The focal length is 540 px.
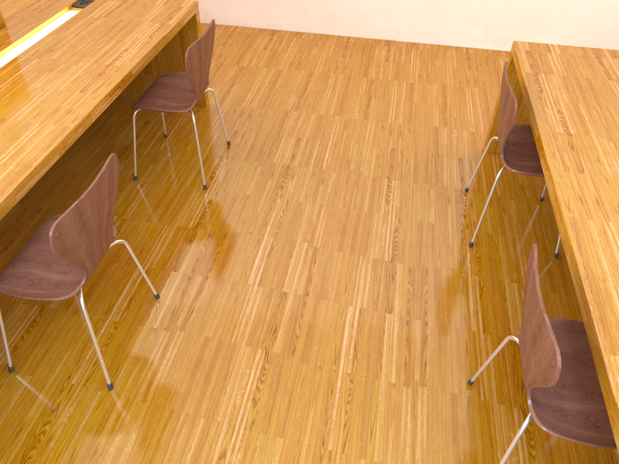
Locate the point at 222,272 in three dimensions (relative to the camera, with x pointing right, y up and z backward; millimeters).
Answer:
(-360, -165, -2207)

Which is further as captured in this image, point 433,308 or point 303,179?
point 303,179

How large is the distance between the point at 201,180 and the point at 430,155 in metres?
1.22

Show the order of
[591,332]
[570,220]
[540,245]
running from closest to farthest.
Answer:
[591,332] < [570,220] < [540,245]

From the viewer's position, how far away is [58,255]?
1.41m

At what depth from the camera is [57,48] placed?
2.37m

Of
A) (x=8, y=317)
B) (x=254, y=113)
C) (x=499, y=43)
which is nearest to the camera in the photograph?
(x=8, y=317)

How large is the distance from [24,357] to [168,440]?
24.9 inches

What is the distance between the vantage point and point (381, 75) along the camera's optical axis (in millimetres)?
3610

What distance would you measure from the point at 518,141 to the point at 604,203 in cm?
76

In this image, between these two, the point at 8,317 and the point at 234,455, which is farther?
the point at 8,317

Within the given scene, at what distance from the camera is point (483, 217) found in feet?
7.45

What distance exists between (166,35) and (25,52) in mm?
612

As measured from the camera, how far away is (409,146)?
2961mm

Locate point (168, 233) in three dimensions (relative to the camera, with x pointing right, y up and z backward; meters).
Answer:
(-0.63, -0.01, -2.38)

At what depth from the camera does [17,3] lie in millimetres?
3407

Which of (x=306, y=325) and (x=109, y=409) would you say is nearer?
(x=109, y=409)

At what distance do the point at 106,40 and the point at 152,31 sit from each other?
0.72ft

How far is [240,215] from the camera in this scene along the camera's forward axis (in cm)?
248

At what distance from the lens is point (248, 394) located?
179cm

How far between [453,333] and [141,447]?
1.15m

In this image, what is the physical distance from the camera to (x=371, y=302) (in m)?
2.11

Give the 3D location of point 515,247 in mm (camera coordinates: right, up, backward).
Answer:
(911, -68, -2365)
